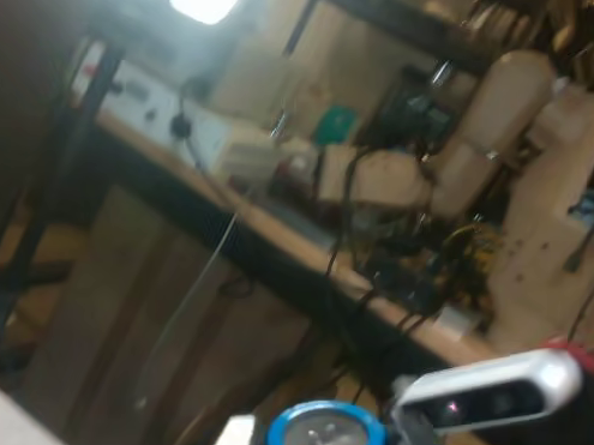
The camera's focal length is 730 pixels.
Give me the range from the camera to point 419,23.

Roughly 2.972 m

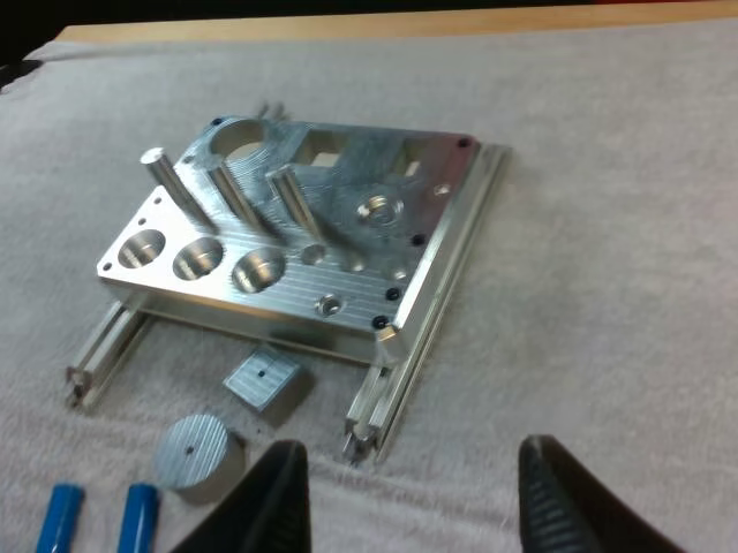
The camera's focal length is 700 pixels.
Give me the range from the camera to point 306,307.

Roughly 0.446 m

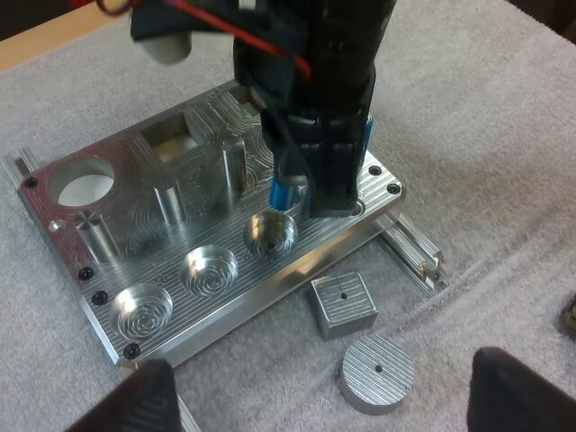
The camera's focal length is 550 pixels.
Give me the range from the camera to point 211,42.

Roughly 0.599 m

